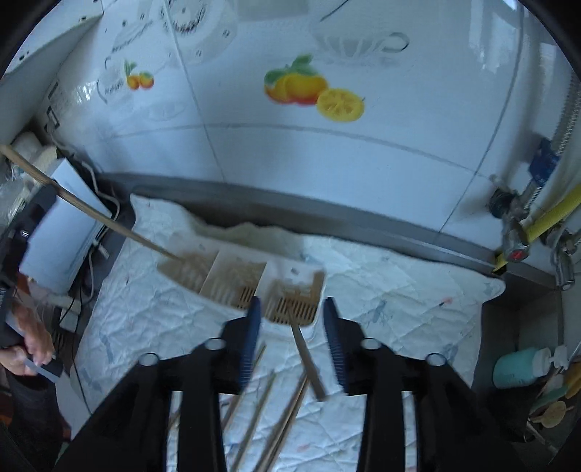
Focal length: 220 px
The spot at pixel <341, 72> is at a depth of 14.7 cm.
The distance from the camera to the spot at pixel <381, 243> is 29.1 cm.
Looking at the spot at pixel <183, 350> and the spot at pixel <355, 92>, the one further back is the spot at pixel <183, 350>.
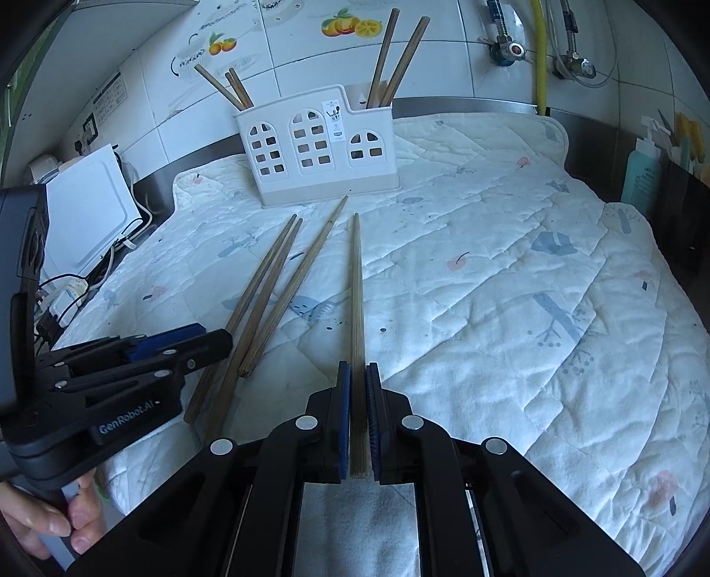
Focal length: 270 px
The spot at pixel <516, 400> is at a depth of 10.6 cm.
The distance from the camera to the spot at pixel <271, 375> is 14.6 cm.
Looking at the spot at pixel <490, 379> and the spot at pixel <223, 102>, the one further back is the spot at pixel <223, 102>.
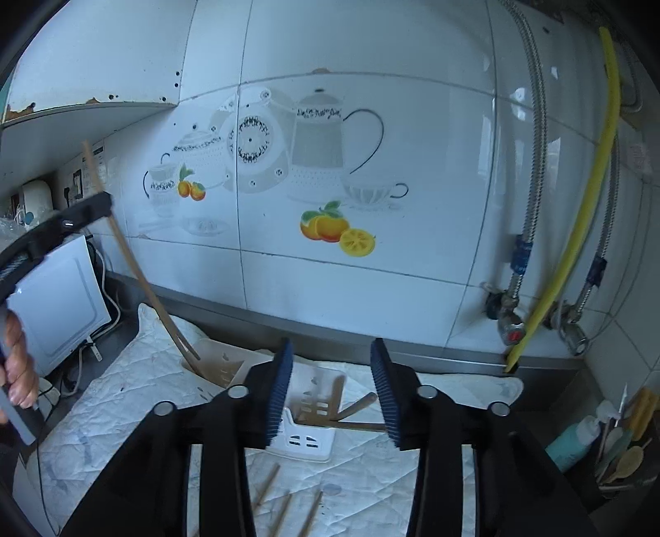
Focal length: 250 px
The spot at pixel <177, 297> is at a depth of 44.0 cm.
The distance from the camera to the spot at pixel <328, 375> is 27.8 cm.
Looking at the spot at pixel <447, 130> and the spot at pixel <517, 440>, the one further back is the spot at pixel <447, 130>.
